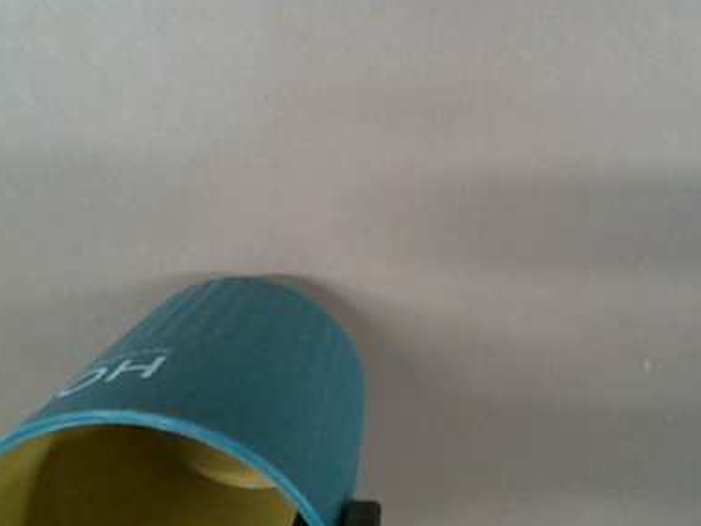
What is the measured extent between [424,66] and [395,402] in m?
0.112

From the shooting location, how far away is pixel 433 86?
21.6 cm

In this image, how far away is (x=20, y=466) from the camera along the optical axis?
171mm

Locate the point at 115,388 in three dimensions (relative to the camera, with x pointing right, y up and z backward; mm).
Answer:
(-48, -26, -148)

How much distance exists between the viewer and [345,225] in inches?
9.00

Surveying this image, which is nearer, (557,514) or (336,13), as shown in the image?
(336,13)

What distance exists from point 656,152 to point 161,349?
157mm

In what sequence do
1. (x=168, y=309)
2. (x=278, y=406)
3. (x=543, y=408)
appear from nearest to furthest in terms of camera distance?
(x=278, y=406)
(x=168, y=309)
(x=543, y=408)

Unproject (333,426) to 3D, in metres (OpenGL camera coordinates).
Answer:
(-0.004, -0.041, -0.178)

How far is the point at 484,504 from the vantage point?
0.822 ft

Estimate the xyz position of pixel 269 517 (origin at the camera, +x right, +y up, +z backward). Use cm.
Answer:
(-2.7, -8.4, -23.1)

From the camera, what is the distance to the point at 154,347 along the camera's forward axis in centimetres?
17.0

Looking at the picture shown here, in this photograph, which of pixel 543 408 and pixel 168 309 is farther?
pixel 543 408

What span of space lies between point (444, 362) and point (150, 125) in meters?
0.122

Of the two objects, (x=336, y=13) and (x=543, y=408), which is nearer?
(x=336, y=13)

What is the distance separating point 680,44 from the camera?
206 mm

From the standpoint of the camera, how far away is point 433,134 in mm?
219

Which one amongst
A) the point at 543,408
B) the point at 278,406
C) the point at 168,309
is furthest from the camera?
the point at 543,408

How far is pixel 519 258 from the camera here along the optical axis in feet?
0.744

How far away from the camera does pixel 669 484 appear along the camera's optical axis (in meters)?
0.243

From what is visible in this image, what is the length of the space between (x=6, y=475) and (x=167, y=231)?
93 millimetres

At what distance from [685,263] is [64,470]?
0.647ft

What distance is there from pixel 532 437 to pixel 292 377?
0.106m
